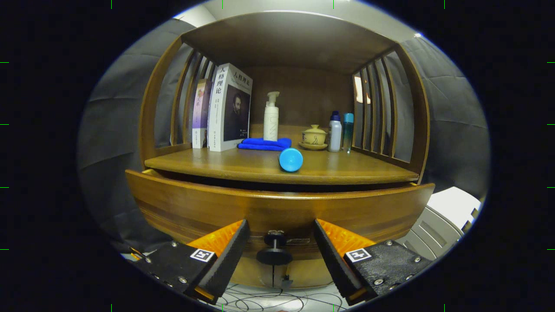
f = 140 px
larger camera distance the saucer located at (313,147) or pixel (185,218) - The saucer located at (313,147)
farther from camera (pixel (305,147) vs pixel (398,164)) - Pixel (305,147)
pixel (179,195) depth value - 13.5 cm
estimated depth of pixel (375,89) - 30.4 cm
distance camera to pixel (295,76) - 46.1 cm
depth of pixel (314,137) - 39.2 cm
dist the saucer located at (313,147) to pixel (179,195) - 35.6 cm
